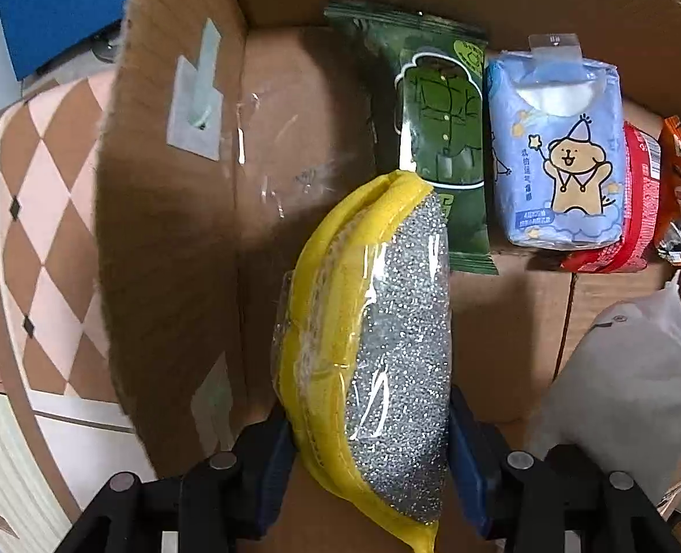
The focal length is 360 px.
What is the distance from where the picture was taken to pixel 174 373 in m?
0.10

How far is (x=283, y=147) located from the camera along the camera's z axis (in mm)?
160

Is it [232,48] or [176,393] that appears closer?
[176,393]

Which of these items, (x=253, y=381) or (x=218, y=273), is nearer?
(x=218, y=273)

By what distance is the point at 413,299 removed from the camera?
3.21 inches

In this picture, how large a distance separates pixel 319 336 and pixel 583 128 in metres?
0.15

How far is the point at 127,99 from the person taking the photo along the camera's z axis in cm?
6.5

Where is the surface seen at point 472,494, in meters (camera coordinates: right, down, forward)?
(0.030, 0.050, 0.066)

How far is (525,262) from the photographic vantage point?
18.3cm

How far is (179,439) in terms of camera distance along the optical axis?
3.75 inches

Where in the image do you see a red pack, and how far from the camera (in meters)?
[637, 203], 0.138 meters

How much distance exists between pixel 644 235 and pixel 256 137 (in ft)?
0.71

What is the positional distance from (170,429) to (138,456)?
16.8cm

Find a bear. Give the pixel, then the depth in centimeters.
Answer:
[556, 151], 13.3 centimeters

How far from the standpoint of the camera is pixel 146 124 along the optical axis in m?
0.07

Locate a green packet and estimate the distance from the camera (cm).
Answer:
(435, 139), 11.7 cm

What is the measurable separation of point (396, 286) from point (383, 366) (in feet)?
0.06

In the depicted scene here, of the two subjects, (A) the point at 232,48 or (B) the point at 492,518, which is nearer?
(B) the point at 492,518

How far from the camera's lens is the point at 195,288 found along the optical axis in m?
0.12

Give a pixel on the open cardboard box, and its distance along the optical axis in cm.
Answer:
(176, 231), 10.2 cm

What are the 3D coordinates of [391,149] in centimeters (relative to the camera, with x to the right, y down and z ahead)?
(1.7, -4.5, 11.7)

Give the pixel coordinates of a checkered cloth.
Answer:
(37, 231)
